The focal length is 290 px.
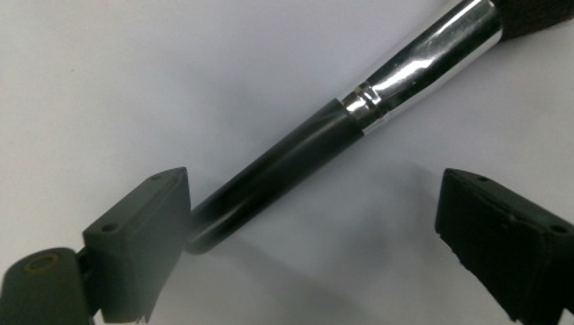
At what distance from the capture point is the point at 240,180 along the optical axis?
10.5 cm

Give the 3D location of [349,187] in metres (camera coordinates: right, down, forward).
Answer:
(0.025, 0.010, 0.116)

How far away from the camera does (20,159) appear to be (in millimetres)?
128

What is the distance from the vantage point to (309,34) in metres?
0.110

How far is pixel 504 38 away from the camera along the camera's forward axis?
9.3cm

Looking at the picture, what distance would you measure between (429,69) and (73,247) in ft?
0.527

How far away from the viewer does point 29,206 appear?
13.0cm

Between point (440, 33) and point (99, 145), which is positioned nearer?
point (440, 33)

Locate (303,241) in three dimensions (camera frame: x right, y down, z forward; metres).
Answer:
(0.007, 0.032, 0.121)

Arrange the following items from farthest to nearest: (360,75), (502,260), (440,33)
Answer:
(360,75) → (440,33) → (502,260)

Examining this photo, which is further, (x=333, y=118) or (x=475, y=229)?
(x=333, y=118)

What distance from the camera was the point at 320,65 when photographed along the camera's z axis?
0.365ft

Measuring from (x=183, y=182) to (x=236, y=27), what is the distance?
6.3 centimetres

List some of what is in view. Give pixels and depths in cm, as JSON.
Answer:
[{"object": "black-handled makeup brush", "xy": [291, 165], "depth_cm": 10.1}, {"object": "silver ferrule", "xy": [418, 64], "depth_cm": 9.1}]

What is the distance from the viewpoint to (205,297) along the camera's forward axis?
12.8 cm

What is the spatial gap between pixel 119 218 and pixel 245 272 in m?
0.073

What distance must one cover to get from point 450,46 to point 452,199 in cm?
4.7

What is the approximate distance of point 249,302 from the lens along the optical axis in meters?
0.126
